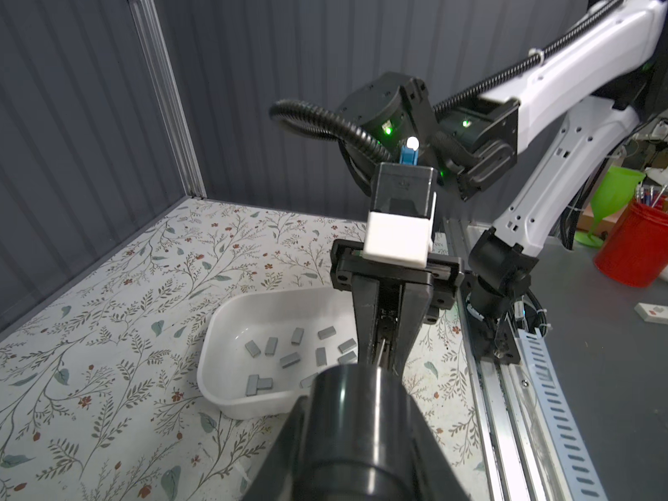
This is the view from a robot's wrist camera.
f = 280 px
1. How far into the scene is the white tray at [249, 408], counting from the camera? Round it.
about 13in
2. What is the depth value of pixel [293, 385]? Round it.
about 16in
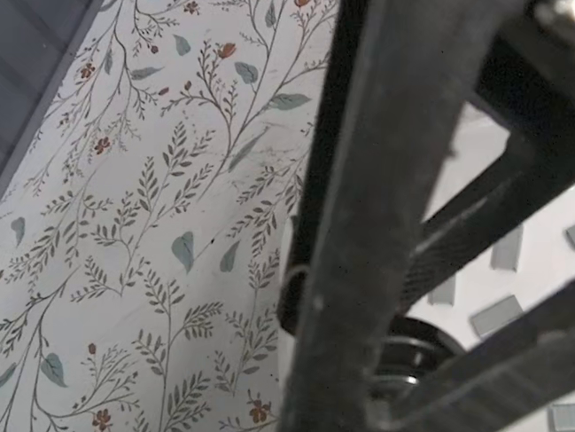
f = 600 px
3. How far into the scene is pixel [200, 25], counting from the camera? Round it.
about 22in
4. What is the depth value of pixel [381, 331]? Round it.
about 3in
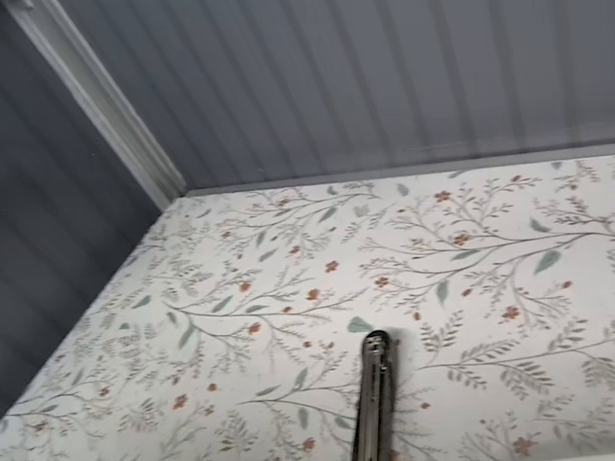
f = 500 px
5. How far into the scene is the black stapler at [369, 441], counting from the camera? Round it.
about 15in
6. What is the depth value of pixel [69, 13]? Round it.
about 31in
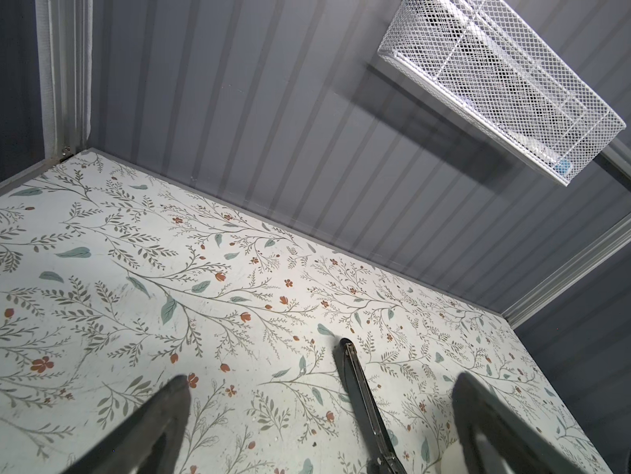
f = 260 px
7. How far into the scene is pixel [18, 284], counting from the camera? Round it.
about 11in
8. What is the depth value of the stapler at [366, 397]? Round it.
about 14in
